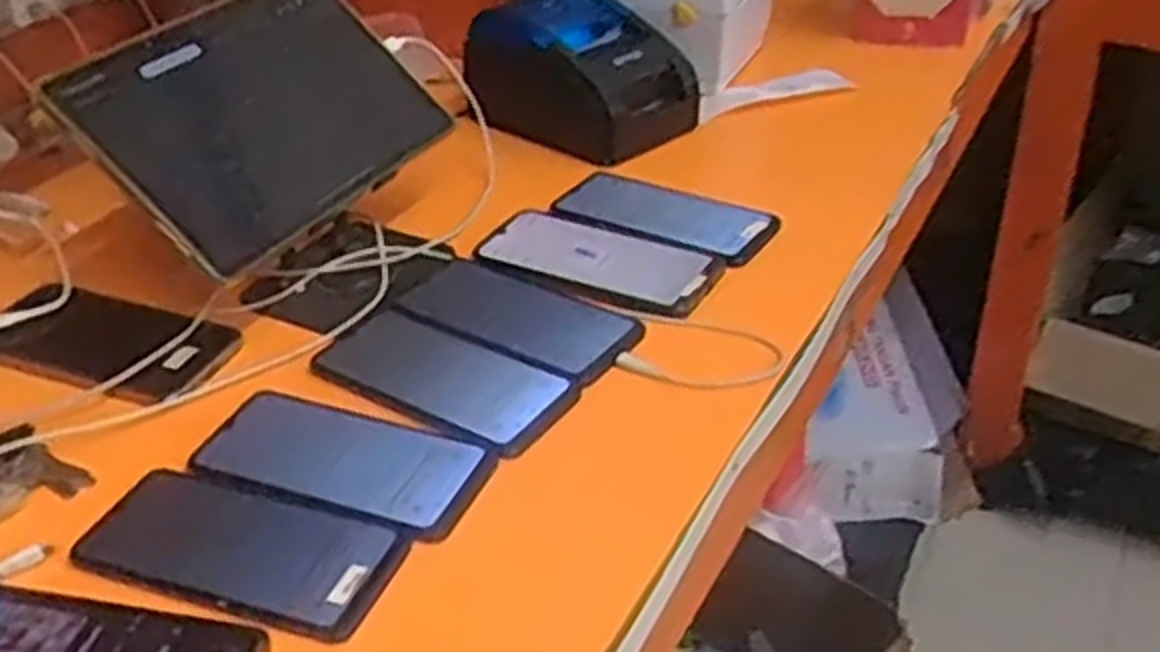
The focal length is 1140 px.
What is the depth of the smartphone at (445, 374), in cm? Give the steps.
Opposite edges: (344, 336), (552, 423)
Physical size parallel to the image plane: about 13.5 cm
Size in pixels = sqrt((552 - 344)^2 + (423 - 336)^2) = 225 px
Distance = focal length * physical size / size in pixels = 1140 * 13.5 / 225 = 68.4 cm
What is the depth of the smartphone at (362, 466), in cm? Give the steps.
Opposite edges: (224, 423), (472, 499)
Physical size parallel to the image plane: about 14.2 cm
Size in pixels = sqrt((472 - 224)^2 + (499 - 423)^2) = 259 px
Distance = focal length * physical size / size in pixels = 1140 * 14.2 / 259 = 62.5 cm
